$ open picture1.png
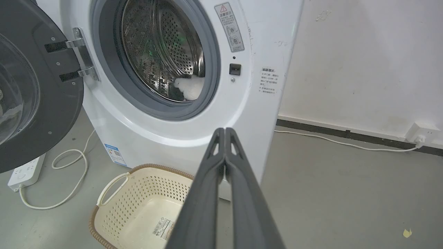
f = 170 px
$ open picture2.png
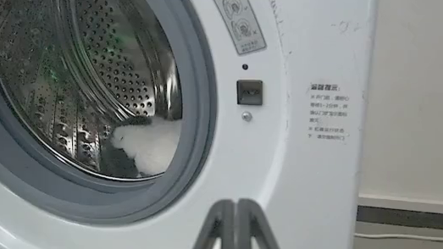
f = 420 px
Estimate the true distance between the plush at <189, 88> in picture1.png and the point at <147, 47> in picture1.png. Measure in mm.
200 mm
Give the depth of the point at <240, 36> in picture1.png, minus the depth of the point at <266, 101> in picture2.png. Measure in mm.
-66 mm
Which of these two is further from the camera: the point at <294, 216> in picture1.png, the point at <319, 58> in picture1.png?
The point at <319, 58> in picture1.png
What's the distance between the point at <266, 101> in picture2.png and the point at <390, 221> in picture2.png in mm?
698 mm
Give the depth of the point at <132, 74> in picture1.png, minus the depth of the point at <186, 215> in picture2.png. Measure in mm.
83 mm
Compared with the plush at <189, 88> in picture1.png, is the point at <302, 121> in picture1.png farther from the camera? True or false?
True
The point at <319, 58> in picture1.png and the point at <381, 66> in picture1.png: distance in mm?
242 mm
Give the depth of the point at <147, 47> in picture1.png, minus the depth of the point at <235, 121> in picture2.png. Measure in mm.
195 mm
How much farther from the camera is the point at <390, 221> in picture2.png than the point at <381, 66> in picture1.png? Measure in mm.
265 mm
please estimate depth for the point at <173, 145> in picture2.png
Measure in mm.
610 mm
